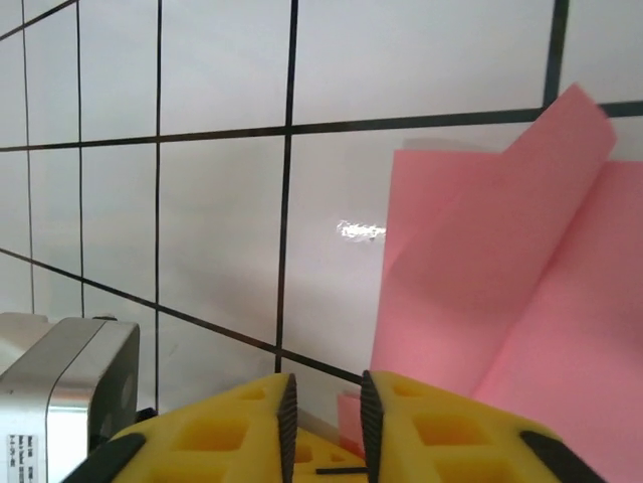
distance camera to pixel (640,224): 10 centimeters.
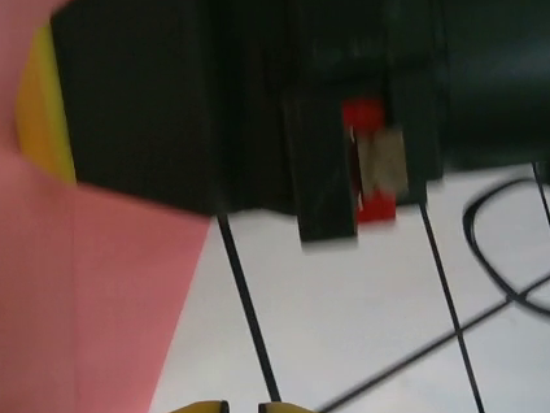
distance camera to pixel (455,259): 24 centimeters.
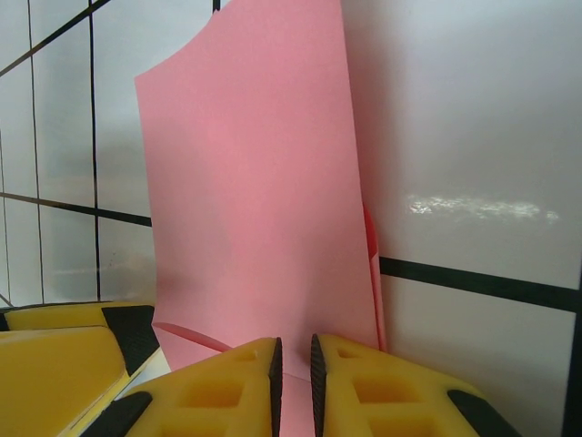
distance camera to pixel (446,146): 7 centimeters.
